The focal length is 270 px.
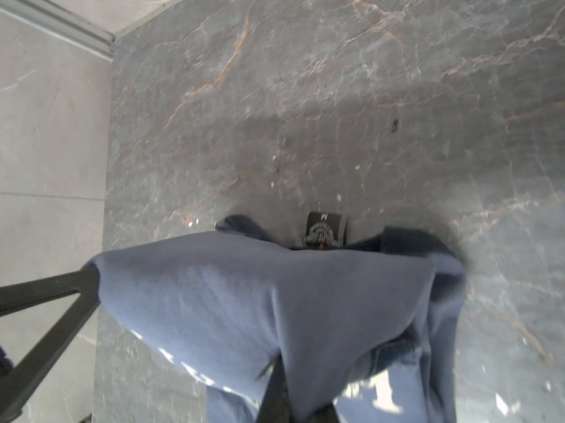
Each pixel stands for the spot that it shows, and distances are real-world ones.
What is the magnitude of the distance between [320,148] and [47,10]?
537 millimetres

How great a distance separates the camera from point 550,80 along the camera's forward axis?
138 mm

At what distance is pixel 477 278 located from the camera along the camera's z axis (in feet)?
0.507

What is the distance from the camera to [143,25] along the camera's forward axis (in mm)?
428

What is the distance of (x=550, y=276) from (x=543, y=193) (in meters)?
0.043

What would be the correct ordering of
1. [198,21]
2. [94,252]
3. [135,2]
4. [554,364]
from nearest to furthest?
[554,364] → [198,21] → [135,2] → [94,252]

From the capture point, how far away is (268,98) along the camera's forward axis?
0.265 metres

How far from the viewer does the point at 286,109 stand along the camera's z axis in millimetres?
251

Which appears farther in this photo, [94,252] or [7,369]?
[94,252]

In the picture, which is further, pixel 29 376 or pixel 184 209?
pixel 184 209

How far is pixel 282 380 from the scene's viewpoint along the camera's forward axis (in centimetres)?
8.1

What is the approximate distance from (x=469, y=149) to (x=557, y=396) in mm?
137

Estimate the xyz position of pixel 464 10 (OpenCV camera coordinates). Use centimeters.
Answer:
(11.7, -12.0, 16.4)

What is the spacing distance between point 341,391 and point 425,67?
19.2 centimetres

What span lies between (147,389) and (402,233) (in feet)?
1.341

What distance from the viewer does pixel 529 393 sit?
0.137 m

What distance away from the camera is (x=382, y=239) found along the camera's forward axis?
0.621 feet

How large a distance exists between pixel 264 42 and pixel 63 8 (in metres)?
0.433

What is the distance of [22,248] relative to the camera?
493 millimetres

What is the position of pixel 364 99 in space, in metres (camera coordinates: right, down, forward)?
(0.064, -0.081, 0.204)

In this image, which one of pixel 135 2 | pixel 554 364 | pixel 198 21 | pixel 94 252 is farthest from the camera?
pixel 94 252

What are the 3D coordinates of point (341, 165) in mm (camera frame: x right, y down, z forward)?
(49, -34, 214)

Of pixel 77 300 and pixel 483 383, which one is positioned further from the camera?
pixel 77 300
